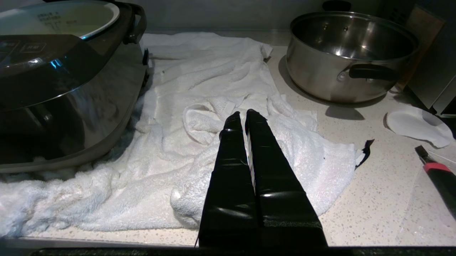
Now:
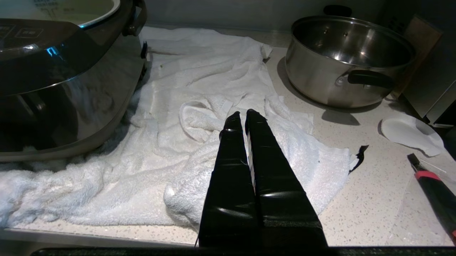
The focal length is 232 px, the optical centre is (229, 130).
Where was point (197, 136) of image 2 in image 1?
[202, 139]
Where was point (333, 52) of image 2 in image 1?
[334, 47]
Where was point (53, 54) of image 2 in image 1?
[57, 66]
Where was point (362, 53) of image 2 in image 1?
[364, 47]
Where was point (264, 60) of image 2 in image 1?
[265, 60]
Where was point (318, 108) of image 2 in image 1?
[321, 104]
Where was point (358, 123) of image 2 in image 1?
[363, 118]
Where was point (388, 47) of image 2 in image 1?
[390, 39]
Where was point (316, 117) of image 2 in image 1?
[320, 114]
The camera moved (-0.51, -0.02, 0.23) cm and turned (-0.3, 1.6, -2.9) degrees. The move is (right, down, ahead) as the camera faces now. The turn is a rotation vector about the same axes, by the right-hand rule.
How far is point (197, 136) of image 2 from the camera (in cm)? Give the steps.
Match in image 1: (202, 139)
Lens distortion: small
With the camera's turn undone = (202, 139) rotated by (0.3, -1.6, 2.9) degrees = (195, 136)
Shift in x = 195 − 197 = -2 px, too small to triangulate
Estimated depth ≈ 39.4 cm
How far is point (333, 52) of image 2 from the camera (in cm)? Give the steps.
Match in image 1: (334, 47)
Lens distortion: small
With the camera's turn undone = (334, 47) rotated by (0.3, -1.6, 2.9) degrees = (331, 52)
Shift in x = 331 − 333 = -2 px, too small to triangulate
Estimated depth ≈ 59.5 cm
